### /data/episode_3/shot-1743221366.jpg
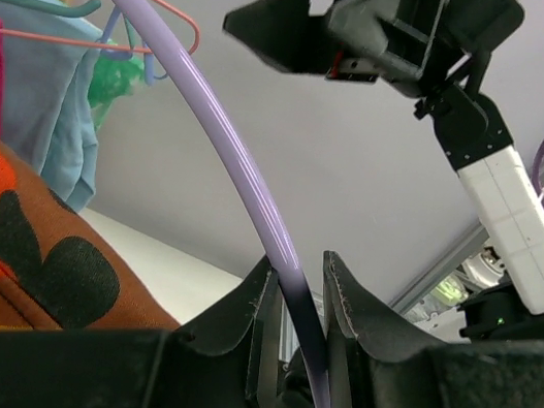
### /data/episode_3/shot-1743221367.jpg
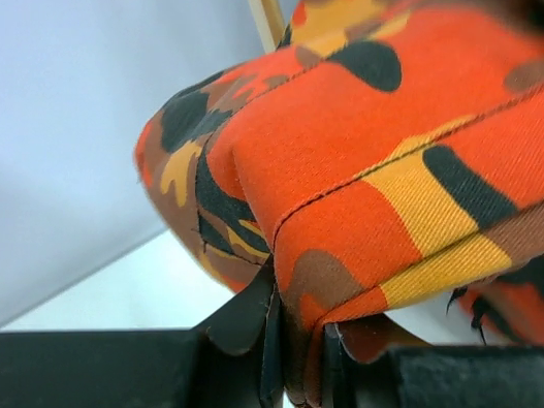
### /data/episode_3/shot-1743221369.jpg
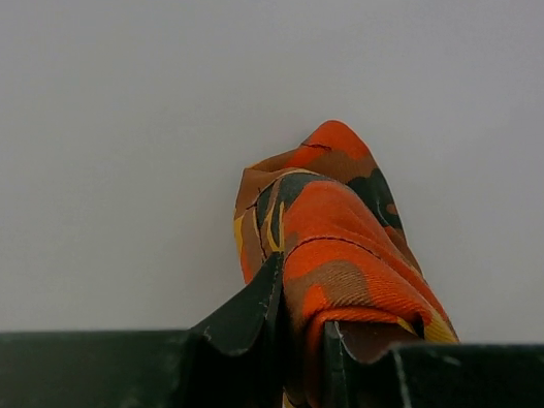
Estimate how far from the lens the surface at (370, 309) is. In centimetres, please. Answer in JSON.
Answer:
{"answer_cm": 8.5}
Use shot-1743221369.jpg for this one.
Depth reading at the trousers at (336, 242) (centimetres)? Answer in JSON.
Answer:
{"answer_cm": 11.4}
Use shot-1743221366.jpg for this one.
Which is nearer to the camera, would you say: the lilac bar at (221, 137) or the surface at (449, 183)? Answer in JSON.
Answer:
{"answer": "lilac bar at (221, 137)"}
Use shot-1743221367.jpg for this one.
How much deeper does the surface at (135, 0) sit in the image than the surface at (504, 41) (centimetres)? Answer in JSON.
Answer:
{"answer_cm": 38.5}
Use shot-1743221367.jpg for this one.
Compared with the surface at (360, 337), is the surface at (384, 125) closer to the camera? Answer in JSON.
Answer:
{"answer": false}
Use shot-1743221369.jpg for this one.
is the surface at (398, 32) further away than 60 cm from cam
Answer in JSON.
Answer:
{"answer": false}
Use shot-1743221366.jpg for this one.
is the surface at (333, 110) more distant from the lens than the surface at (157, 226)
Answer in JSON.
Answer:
{"answer": false}
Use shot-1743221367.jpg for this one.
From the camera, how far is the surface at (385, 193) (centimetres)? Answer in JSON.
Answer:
{"answer_cm": 9.9}
